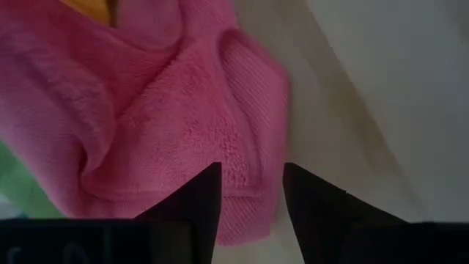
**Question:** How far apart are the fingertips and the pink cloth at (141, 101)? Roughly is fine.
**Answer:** 0.09 meters.

